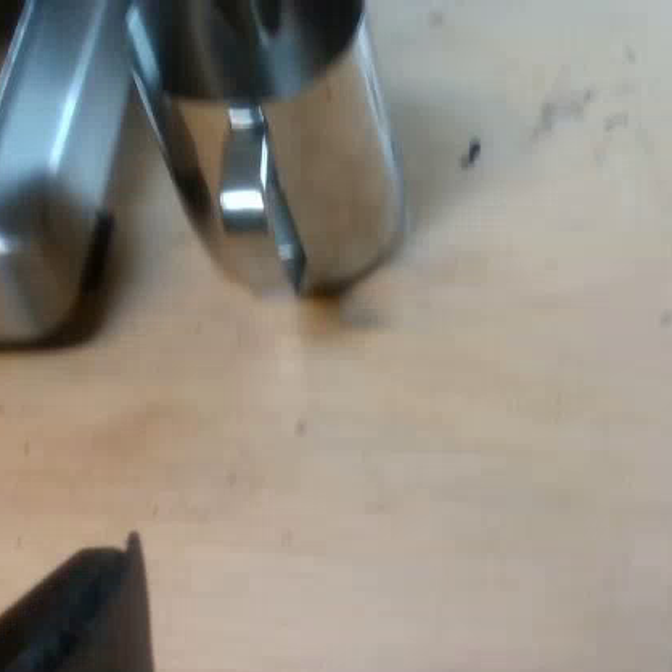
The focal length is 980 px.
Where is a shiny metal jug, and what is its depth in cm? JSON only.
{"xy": [261, 95], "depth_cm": 27.9}
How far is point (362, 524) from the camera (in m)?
0.305
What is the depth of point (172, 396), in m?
0.339
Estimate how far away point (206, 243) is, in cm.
32.8
